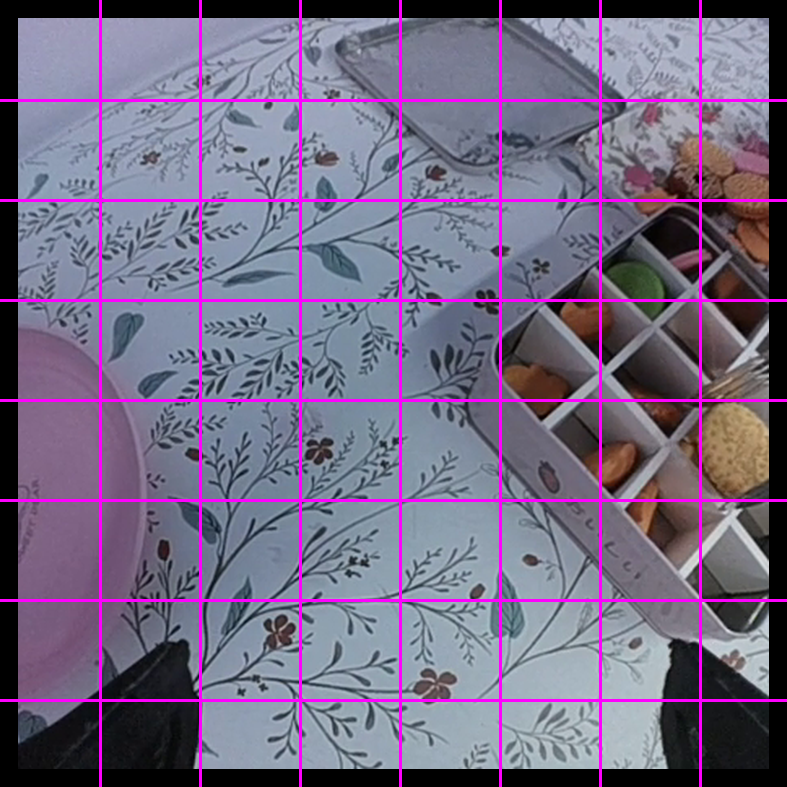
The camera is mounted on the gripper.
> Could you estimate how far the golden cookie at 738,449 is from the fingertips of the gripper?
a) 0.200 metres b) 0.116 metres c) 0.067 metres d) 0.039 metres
a)
